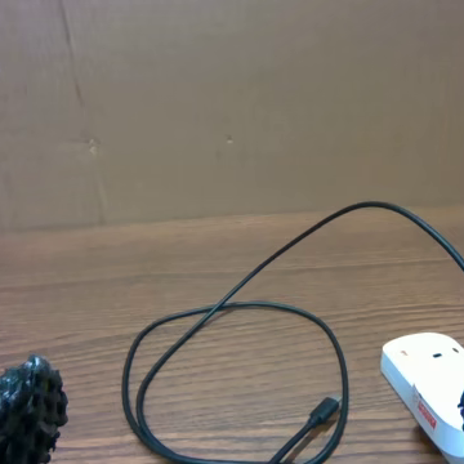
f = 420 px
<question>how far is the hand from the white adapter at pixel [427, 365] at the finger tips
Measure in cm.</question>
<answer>My estimate: 26.1 cm.</answer>
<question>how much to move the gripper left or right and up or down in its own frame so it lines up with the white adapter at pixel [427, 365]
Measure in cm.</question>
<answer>Move 11.8 cm to the right and 15.4 cm down.</answer>
